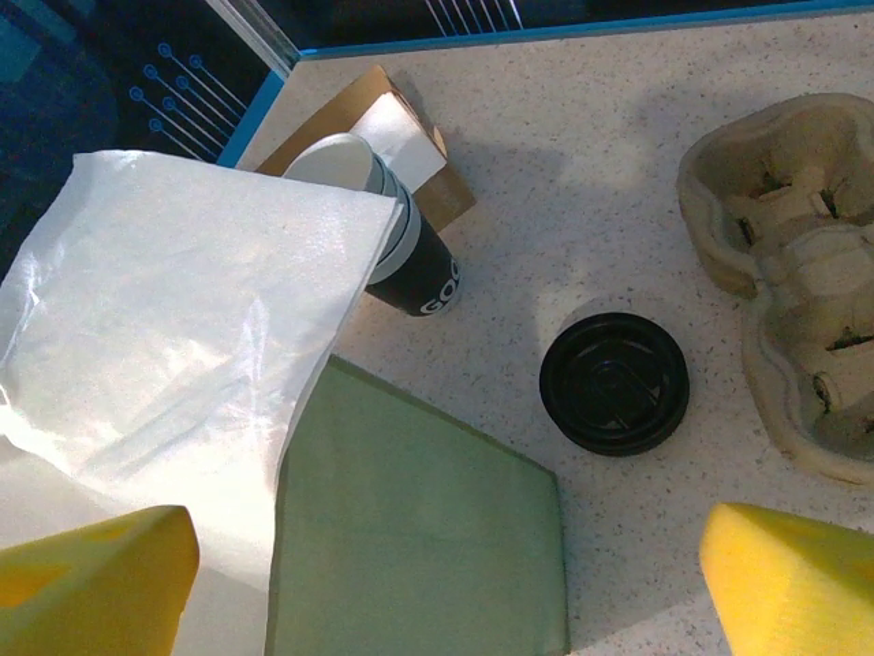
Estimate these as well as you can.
I need the 3D location of the round black lid in the camera's coordinate frame (x right, y down, z forward). What is it in inches?
[4.6, 1.1, 13.8]
